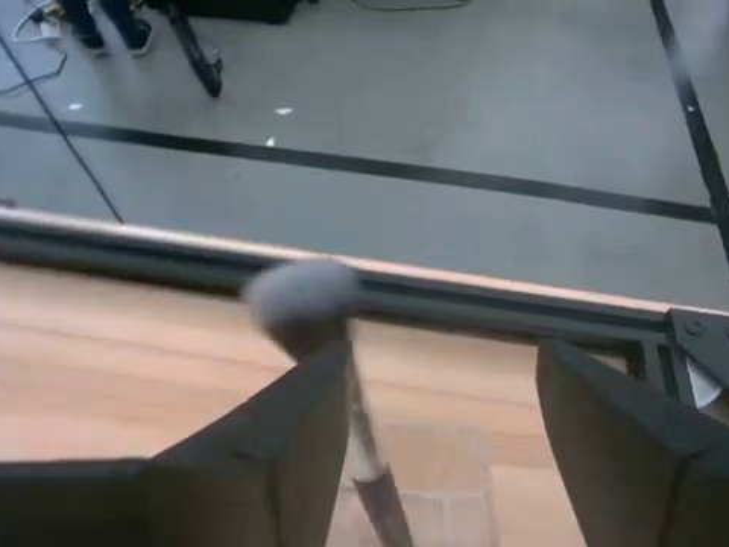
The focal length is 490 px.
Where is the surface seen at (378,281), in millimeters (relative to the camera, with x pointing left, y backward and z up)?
(-8, -264, -5)

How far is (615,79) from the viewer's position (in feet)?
6.16

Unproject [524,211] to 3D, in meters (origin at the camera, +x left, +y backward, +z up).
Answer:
(-0.493, -1.472, 0.188)

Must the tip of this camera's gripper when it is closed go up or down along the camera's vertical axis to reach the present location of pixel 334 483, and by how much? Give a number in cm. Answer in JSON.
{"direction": "down", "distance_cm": 2.0}

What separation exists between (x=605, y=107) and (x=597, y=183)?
0.43m

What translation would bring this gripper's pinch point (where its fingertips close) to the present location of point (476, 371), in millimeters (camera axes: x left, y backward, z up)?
(-37, -136, -30)

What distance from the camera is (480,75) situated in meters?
1.91

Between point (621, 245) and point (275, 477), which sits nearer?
point (275, 477)

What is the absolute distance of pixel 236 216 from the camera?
58.57 inches

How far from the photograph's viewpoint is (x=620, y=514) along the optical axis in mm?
72

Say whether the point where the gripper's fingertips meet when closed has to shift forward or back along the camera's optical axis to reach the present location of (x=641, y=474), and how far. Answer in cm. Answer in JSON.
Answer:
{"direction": "back", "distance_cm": 4.2}

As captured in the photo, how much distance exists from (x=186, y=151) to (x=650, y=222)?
1.50 metres

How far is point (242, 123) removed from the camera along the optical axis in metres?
1.74

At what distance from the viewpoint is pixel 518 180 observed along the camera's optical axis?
155.2 centimetres

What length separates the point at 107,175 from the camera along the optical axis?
1599 mm

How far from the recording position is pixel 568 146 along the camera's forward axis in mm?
1649

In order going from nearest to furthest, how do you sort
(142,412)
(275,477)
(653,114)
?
(275,477), (142,412), (653,114)

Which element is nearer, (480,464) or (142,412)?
(480,464)

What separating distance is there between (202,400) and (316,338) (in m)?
0.13

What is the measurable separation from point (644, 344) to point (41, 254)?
0.32 m

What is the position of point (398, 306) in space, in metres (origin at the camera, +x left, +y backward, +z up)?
(-0.018, -0.252, -0.017)

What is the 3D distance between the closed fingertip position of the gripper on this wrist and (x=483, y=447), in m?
0.13

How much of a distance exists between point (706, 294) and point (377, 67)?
4.618 feet

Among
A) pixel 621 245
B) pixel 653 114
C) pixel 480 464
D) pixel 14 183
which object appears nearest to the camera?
pixel 480 464

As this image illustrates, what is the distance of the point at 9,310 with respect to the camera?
0.896 feet

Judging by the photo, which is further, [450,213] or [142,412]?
[450,213]

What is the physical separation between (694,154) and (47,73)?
237.5 centimetres
